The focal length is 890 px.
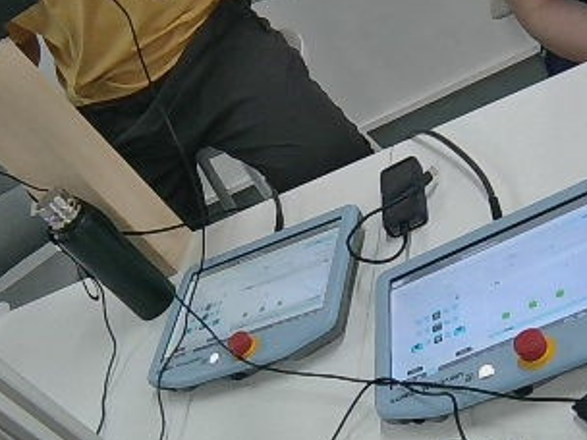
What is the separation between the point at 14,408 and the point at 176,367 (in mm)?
581

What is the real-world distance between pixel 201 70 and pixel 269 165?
223 mm

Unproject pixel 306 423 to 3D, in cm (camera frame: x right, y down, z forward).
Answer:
(1.3, 22.0, 94.9)

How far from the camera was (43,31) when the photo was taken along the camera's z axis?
1.700 m

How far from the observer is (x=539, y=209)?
91.5 cm

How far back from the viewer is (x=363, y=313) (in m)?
1.021

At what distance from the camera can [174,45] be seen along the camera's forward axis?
164.7cm

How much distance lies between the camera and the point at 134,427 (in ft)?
3.741

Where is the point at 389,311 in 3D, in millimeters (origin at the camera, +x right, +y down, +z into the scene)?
(103, 99, 952)

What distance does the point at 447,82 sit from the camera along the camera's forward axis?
102.60 inches

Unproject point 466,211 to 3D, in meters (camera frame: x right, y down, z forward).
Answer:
(0.203, -0.010, 1.043)

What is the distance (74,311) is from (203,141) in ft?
1.288

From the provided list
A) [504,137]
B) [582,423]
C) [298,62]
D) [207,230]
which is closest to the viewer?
[582,423]

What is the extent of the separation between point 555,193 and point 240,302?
1.373ft

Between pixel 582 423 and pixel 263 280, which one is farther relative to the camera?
pixel 263 280

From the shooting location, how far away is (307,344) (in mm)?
1004

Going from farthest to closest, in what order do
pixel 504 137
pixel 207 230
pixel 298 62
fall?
pixel 298 62, pixel 207 230, pixel 504 137

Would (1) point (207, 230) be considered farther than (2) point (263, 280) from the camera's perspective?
Yes

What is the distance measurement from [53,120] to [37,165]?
65 millimetres

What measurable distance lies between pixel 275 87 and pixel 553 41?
0.466m

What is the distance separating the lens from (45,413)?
22.22 inches

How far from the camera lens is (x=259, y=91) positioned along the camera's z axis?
1556 millimetres
